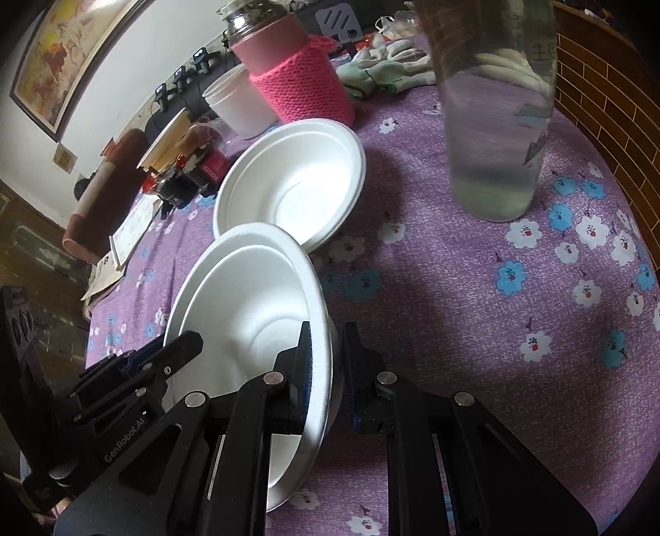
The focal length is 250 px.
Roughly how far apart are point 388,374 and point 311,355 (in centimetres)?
2.9

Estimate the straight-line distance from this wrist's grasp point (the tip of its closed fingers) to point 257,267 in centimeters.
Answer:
6.2

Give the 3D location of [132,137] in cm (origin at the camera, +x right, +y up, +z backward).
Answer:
(-138.3, 94.6, -123.5)

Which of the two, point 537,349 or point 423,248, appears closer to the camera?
point 537,349

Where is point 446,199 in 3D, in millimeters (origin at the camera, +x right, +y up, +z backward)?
(88, 51, -166)

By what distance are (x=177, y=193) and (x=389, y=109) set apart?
12.80 inches

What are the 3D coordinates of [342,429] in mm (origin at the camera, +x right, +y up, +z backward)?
(11, -98, -133)

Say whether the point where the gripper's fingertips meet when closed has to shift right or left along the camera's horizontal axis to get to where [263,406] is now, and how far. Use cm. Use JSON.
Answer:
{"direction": "left", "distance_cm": 1.9}

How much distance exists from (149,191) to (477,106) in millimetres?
522

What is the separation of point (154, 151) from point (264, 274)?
0.38m

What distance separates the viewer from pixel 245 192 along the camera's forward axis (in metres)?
0.22

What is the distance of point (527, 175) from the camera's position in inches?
3.95

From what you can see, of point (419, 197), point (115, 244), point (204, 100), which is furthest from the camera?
point (204, 100)

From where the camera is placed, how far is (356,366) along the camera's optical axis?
0.09 meters

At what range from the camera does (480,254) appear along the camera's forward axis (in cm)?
14.1

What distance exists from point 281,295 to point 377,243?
76mm

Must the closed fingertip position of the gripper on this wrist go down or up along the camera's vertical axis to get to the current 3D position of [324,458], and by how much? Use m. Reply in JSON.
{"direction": "down", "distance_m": 0.083}

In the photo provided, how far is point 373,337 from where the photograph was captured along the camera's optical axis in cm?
15.2

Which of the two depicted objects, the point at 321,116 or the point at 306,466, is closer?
the point at 306,466

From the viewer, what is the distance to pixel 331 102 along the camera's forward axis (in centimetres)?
21.1

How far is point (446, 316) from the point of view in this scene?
137 mm

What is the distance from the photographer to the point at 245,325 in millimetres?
169

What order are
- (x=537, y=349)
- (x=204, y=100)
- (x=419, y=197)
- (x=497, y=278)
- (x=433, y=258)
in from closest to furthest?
1. (x=537, y=349)
2. (x=497, y=278)
3. (x=433, y=258)
4. (x=419, y=197)
5. (x=204, y=100)

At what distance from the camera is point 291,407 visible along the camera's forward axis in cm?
7.1

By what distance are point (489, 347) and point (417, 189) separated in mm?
125

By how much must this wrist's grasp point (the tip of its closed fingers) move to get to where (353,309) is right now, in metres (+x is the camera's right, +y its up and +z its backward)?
(0.018, 0.010, -0.037)
